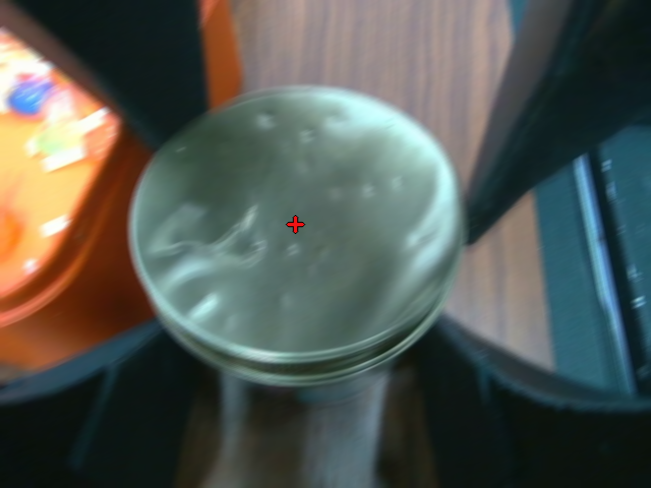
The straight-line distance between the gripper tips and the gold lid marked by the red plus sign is 0.061 m.
